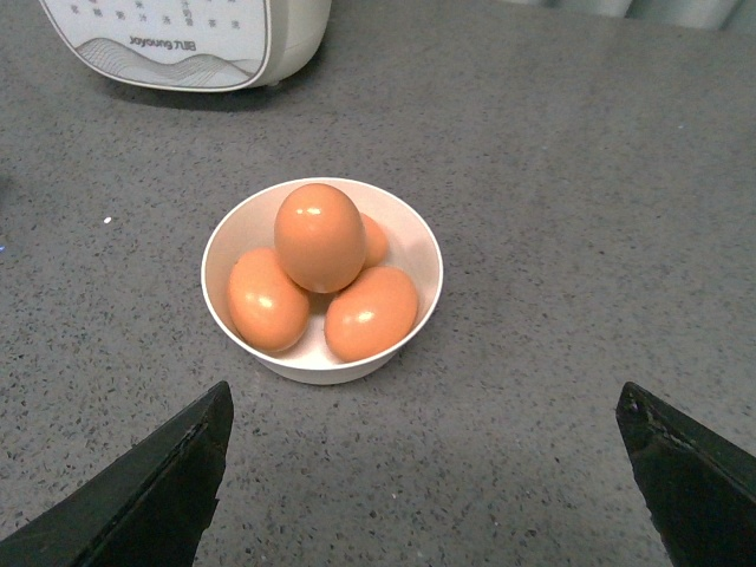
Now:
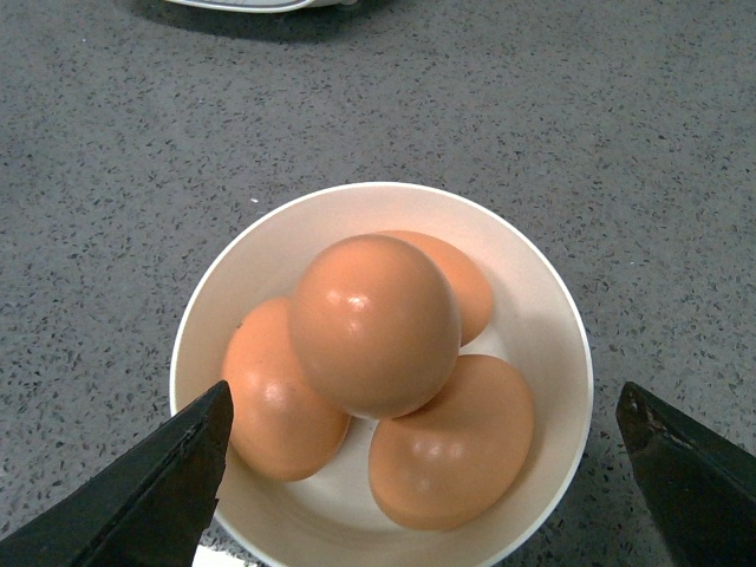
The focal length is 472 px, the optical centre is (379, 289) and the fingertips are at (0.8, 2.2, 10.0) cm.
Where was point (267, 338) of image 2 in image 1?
[256, 263]
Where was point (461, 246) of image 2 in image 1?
[366, 213]
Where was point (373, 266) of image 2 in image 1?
[320, 196]
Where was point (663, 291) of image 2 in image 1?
[493, 238]
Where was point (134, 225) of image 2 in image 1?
[138, 231]
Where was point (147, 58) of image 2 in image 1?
[128, 126]
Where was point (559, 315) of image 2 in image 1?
[424, 241]
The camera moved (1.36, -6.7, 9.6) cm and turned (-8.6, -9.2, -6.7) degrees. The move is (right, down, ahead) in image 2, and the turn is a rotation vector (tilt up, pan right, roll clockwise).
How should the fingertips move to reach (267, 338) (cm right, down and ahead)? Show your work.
In image 1: (256, 263)
Lens distortion: small
Without the rotation = (256, 263) rotated by (8.6, 9.2, 6.7) degrees = (340, 183)
Parallax in y = 183 - 338 = -155 px
Pixels from centre = 183 - 289 = -106 px
Depth = (focal length * move down - pixels from centre * move ahead) / parallax = (472 * (-6.7) - (-106) * 9.6) / (-155) = (-3162.4 - (-1017.6)) / (-155) = -2144.8 / (-155) = 13.8 cm
Right of the camera = (x - centre x) * depth / focal length = (267 - 379) * 13.8 / 472 = -3.3 cm
Down from the camera = (y - centre y) * depth / focal length = (338 - 289) * 13.8 / 472 = 1.4 cm
Offset = (right, down, depth) - fingertips = (-3.3, 1.4, 13.8) - (0.8, 2.2, 10.0) = (-4.1, -0.8, 3.8) cm
Between the fingers? no
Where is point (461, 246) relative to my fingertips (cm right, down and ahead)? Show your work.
In image 1: (366, 213)
Lens distortion: small
Without the rotation = (366, 213) rotated by (8.6, 9.2, 6.7) degrees = (457, 140)
Parallax in y = 140 - 246 = -106 px
Pixels from centre = 140 - 289 = -149 px
Depth = (focal length * move down - pixels from centre * move ahead) / parallax = (472 * (-6.7) - (-149) * 9.6) / (-106) = (-3162.4 - (-1430.4)) / (-106) = -1732 / (-106) = 16.3 cm
Right of the camera = (x - centre x) * depth / focal length = (461 - 379) * 16.3 / 472 = 2.8 cm
Down from the camera = (y - centre y) * depth / focal length = (246 - 289) * 16.3 / 472 = -1.5 cm
Offset = (right, down, depth) - fingertips = (2.8, -1.5, 16.3) - (0.8, 2.2, 10.0) = (2.0, -3.7, 6.3) cm
Between the fingers? no
